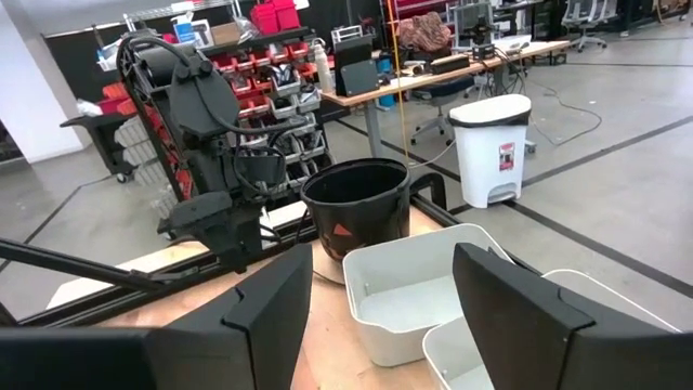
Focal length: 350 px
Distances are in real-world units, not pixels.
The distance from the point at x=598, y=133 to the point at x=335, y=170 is 307 centimetres.
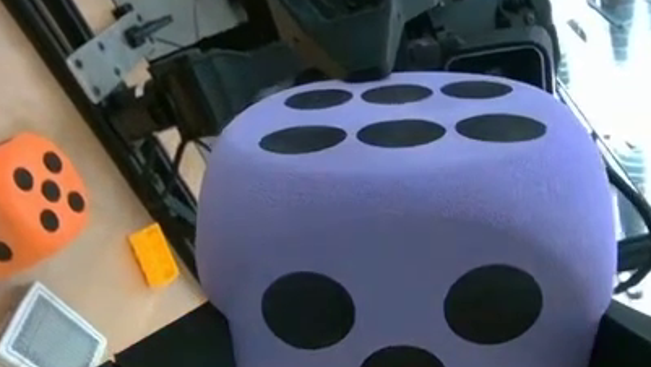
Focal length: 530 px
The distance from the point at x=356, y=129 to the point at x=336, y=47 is 6 centimetres.
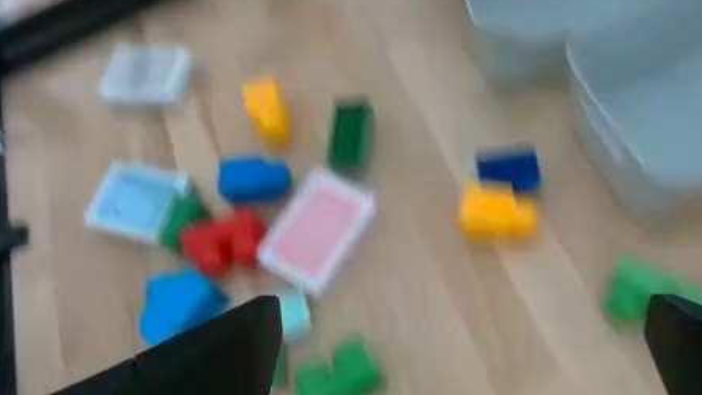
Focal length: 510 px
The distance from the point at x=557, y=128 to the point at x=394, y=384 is 25 centimetres.
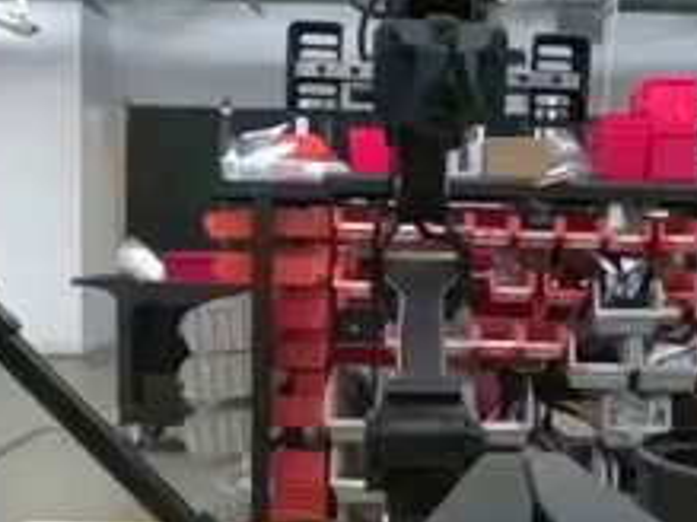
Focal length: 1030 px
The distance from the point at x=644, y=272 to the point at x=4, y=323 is 180 centimetres.
